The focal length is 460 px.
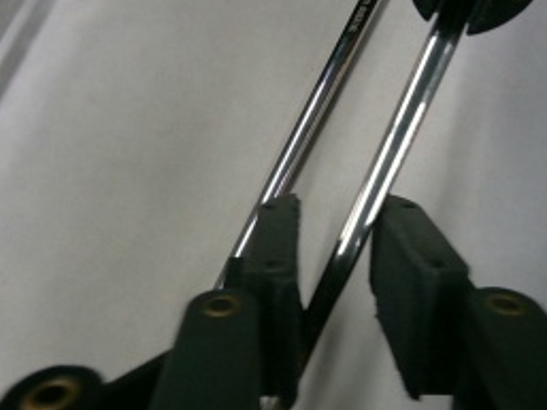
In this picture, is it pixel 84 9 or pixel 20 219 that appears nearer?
pixel 20 219

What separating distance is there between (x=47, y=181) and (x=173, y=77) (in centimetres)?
5.3

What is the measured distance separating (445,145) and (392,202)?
5.4 cm

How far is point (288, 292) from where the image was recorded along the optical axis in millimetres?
71

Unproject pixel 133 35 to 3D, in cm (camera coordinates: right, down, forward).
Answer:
(-5.0, -6.1, 16.7)

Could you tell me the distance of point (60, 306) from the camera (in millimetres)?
135

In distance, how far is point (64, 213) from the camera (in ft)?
0.48

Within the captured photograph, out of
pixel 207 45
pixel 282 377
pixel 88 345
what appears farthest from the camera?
pixel 207 45

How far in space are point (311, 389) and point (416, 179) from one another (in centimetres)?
6.6

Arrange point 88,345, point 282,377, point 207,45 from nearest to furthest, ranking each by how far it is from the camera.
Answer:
point 282,377, point 88,345, point 207,45

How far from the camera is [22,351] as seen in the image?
0.13 metres

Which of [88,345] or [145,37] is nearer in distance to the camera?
[88,345]

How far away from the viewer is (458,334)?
0.07m

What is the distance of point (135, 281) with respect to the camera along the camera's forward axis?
0.444ft

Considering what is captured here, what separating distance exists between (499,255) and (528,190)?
0.89 inches

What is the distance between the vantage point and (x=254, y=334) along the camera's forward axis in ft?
0.21

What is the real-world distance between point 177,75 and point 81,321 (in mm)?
84

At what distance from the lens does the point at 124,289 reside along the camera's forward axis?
135mm

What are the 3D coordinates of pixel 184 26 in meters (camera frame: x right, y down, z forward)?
(-0.032, -0.064, 0.166)

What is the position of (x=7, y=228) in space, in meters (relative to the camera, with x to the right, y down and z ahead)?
(-0.082, 0.007, 0.146)

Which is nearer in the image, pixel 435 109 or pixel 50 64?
pixel 435 109

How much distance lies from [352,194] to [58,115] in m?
0.10

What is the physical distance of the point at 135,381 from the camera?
6.6cm
